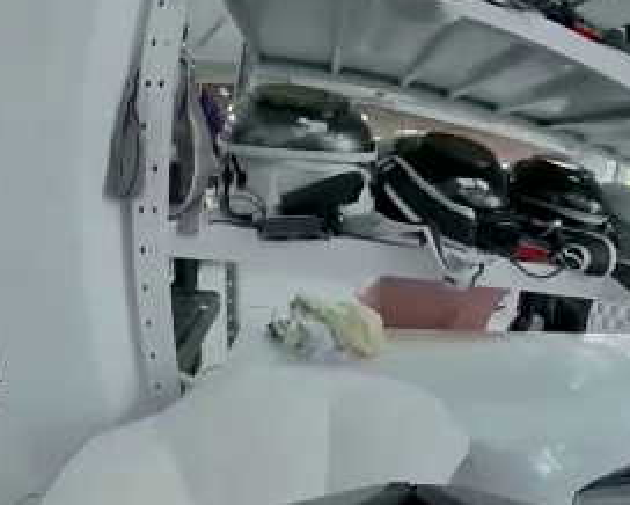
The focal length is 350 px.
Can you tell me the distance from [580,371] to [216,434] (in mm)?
1125

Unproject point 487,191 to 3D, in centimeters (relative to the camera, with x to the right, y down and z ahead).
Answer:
(31.3, -12.4, 60.2)

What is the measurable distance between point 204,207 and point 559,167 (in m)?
0.754

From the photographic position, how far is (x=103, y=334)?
489 millimetres

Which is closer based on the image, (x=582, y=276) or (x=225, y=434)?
(x=225, y=434)

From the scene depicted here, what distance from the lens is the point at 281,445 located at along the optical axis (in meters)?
0.451

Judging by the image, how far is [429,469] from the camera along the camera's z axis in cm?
44.5

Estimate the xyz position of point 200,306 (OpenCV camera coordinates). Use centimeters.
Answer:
(-39.6, 17.7, 120.9)

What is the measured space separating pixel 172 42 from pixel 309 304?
2.589 ft

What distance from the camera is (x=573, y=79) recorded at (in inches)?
23.76

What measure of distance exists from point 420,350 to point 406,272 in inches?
23.56

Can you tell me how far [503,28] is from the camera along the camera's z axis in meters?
0.447

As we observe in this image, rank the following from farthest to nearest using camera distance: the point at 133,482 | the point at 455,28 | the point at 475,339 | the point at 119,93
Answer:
the point at 475,339 → the point at 455,28 → the point at 119,93 → the point at 133,482

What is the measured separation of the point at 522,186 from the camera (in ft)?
2.382

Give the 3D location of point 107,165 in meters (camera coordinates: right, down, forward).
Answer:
(-0.288, -0.125, 0.481)

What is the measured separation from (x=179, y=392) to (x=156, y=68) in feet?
1.666

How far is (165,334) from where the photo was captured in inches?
22.32

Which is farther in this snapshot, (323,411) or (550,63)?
(550,63)

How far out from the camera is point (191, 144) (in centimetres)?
53.8

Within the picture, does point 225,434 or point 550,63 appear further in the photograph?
point 550,63

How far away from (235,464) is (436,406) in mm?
325

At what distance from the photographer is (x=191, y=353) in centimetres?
98.1

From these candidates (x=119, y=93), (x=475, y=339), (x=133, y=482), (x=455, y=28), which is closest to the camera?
(x=133, y=482)
